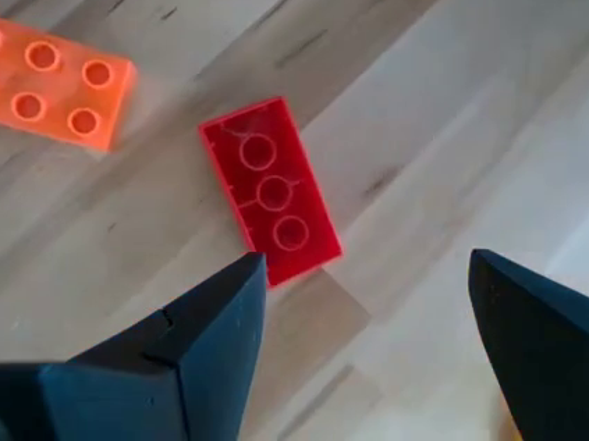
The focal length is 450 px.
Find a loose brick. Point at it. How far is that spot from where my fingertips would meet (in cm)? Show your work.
Where the fingertips would meet: at (375, 269), depth ≈ 10.9 cm
Loose brick: at (270, 189), depth ≈ 16.7 cm
Ahead = object depth − fingertip depth = 16.7 − 10.9 = 5.8 cm
Right of the fingertips ≈ -3.3 cm
Down from the fingertips ≈ -1.9 cm
Total distance = √(ahead² + right² + down²) = √(5.8² + (-3.3)² + (-1.9)²) = 6.9 cm
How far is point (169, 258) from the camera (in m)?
0.178
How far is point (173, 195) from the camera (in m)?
0.177
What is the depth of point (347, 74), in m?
0.193
